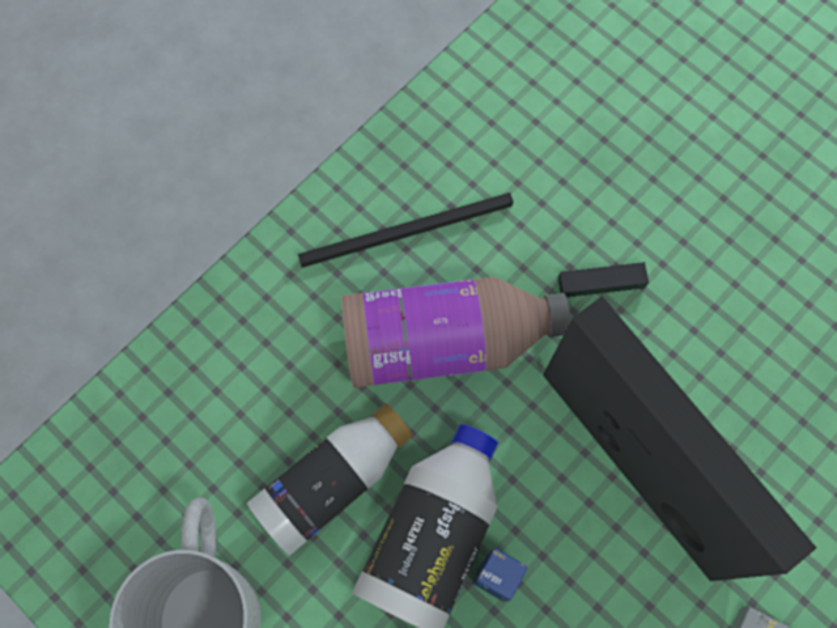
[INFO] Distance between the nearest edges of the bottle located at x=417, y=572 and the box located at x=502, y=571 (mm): 6 millimeters
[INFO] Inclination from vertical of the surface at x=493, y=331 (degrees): 64 degrees
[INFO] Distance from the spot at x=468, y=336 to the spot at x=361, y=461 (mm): 110 millimeters
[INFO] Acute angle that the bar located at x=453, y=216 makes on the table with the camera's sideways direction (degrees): 17 degrees
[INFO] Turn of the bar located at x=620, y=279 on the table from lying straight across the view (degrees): 7 degrees
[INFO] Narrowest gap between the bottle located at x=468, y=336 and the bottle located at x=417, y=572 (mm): 36 millimeters
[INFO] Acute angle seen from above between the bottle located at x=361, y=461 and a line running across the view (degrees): 40 degrees
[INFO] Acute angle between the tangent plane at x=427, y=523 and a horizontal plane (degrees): 10 degrees
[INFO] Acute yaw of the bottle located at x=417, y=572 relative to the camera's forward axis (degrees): 26 degrees
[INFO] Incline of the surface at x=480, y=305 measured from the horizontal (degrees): 8 degrees
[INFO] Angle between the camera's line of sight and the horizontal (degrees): 73 degrees
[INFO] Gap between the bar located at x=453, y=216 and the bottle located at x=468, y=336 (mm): 47 millimeters
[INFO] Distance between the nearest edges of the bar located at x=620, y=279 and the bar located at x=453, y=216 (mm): 67 millimeters
